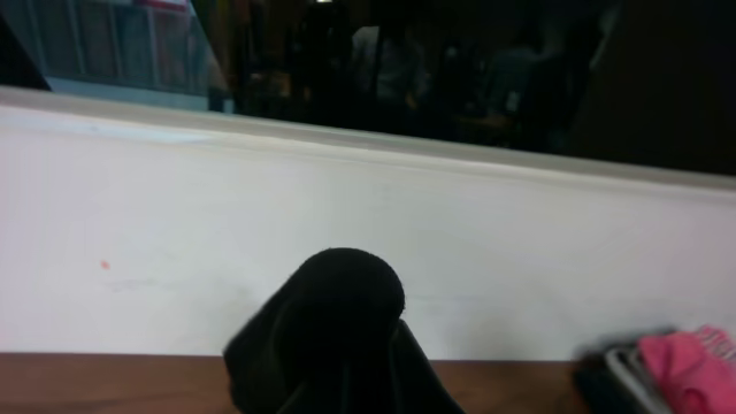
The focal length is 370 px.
Judge whether the spot at (518, 107) lies more than 300 mm away from the camera.
=> Yes
Tell me if the white wall at (346, 173) is nearer to the camera than 800 mm.
=> Yes
what is distance of the spot at (51, 312) to the camera
Answer in mm. Answer in a sentence.
=> The distance between the camera and the spot at (51, 312) comes out to 518 mm.
Can you tell me which is farther away, the spot at (561, 23) or the spot at (556, 251)? Answer in a sentence.
=> For the spot at (561, 23) versus the spot at (556, 251), the deeper object is the spot at (556, 251).
What is the direct line distance between the white wall at (346, 173) and the spot at (51, 312) (mm)? Answer in a sentence.
=> Measured in 3D, the distance from the white wall at (346, 173) to the spot at (51, 312) is 461 mm.
